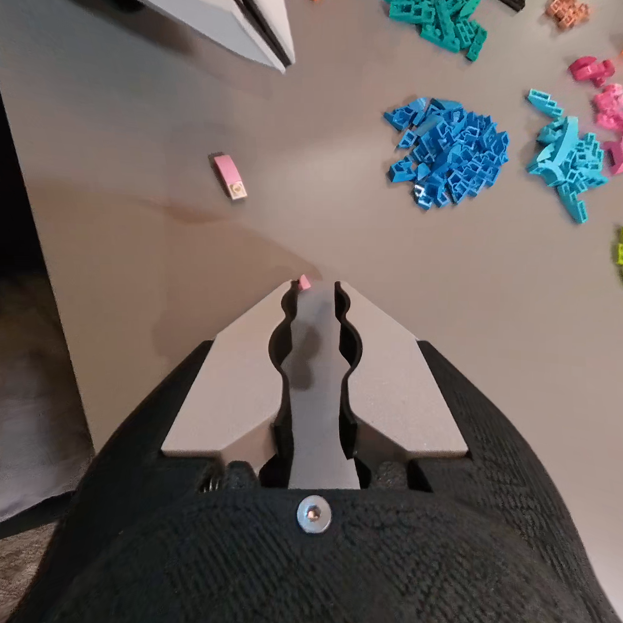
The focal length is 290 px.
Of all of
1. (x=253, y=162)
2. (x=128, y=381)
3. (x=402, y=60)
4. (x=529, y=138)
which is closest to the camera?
(x=128, y=381)

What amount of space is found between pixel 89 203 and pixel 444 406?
0.554 ft

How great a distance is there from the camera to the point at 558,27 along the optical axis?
258mm

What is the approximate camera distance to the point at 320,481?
14.4cm

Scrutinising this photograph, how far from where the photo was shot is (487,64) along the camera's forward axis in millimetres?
226

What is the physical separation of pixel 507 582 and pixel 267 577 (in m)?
0.04

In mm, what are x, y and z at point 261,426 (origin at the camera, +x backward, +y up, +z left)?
(-69, -27, 12)

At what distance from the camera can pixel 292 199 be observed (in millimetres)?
165

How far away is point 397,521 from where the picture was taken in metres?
0.05

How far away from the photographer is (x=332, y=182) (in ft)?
0.57

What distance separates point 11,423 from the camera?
0.645 ft

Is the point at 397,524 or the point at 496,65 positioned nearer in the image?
the point at 397,524

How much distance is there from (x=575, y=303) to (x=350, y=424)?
0.23 metres

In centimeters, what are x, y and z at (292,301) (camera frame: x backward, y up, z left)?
(-12.9, 0.4, 0.8)

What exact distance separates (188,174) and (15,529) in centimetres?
36.8

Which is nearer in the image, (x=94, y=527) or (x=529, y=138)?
(x=94, y=527)

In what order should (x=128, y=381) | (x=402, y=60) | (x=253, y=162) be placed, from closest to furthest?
(x=128, y=381) < (x=253, y=162) < (x=402, y=60)

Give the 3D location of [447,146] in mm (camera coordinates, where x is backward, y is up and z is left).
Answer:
(-191, 108, -90)

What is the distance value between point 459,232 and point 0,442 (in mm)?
329

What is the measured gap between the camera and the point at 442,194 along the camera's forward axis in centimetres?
18.8

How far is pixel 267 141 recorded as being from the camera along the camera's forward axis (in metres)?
0.17

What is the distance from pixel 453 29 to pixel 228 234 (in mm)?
226

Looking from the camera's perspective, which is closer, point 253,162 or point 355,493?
point 355,493
